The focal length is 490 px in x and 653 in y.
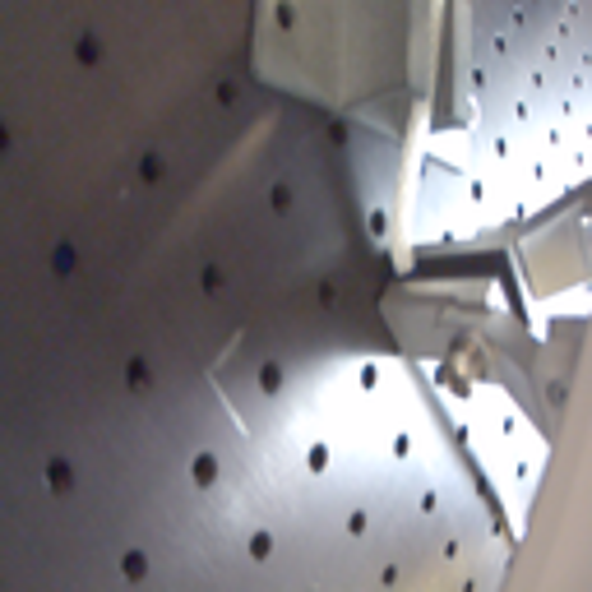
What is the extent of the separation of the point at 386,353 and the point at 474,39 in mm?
104

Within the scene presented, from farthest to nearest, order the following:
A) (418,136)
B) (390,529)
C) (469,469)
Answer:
(469,469) → (390,529) → (418,136)

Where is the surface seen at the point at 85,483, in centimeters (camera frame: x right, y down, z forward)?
(-4.7, 3.1, 9.8)

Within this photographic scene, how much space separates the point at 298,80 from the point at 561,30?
0.201 meters

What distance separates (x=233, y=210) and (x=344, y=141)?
0.041 meters

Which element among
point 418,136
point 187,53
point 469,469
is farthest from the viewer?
point 469,469

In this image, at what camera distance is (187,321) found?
0.111 metres

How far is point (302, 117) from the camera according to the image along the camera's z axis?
12.9 cm

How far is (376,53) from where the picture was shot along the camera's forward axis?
0.120m

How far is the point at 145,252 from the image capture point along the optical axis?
0.105 meters

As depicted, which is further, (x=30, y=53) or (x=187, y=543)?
(x=187, y=543)

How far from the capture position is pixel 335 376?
13.8 cm

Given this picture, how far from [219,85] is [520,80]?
0.489 ft

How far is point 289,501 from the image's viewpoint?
13.0 cm

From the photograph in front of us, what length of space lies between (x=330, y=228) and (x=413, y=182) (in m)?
0.026

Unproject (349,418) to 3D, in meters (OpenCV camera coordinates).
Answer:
(0.014, 0.026, 0.142)

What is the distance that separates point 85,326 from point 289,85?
68 millimetres

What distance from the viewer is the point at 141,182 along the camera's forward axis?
0.104 m

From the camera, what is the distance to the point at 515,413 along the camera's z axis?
20.1 cm

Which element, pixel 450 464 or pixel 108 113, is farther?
pixel 450 464

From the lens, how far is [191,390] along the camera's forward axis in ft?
0.369

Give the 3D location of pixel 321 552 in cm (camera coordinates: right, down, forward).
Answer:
(0.6, 5.7, 13.8)

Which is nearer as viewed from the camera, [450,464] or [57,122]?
[57,122]
